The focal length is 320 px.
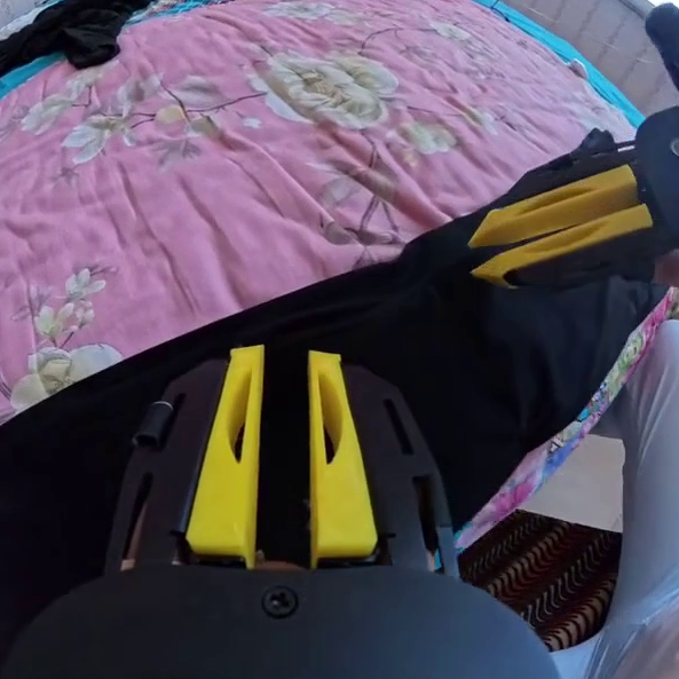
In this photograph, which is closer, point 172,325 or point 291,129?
point 172,325

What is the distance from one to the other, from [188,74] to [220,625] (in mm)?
555

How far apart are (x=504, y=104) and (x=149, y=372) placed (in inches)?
23.95

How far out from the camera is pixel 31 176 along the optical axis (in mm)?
245

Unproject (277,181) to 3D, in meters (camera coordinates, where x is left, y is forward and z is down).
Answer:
(0.058, 0.295, -0.158)

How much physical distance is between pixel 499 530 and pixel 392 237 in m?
0.70

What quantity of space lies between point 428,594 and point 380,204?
0.31 metres

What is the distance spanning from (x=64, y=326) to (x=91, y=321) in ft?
0.09

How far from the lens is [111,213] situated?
0.833 ft

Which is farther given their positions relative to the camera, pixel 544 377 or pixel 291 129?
pixel 291 129

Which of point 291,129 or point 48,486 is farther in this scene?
point 291,129

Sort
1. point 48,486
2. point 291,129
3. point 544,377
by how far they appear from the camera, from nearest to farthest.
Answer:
point 48,486 → point 544,377 → point 291,129

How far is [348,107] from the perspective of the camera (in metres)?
0.35

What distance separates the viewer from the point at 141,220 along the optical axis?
0.26 m

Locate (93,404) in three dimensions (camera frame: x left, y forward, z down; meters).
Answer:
(0.180, 0.189, 0.048)

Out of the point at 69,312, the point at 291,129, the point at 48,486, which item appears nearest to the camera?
the point at 48,486

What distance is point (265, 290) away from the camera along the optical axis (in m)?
0.25

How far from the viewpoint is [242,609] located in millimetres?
42

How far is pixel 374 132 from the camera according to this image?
13.22 inches

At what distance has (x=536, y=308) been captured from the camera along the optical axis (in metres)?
0.28

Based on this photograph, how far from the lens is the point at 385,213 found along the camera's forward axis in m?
0.29

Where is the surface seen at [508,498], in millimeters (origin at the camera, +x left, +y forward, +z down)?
(-177, 282, 157)

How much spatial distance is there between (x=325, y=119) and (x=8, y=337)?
41.4cm
